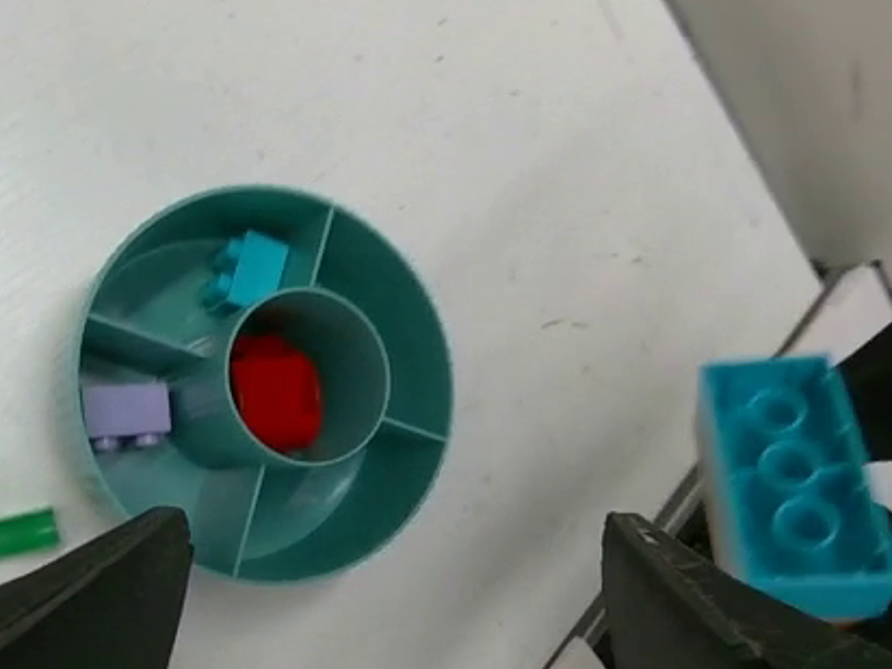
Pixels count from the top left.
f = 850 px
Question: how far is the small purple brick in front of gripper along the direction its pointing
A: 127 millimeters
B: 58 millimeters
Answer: A

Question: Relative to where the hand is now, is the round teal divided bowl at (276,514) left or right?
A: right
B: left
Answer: B

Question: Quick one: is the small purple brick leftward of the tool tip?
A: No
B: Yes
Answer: B

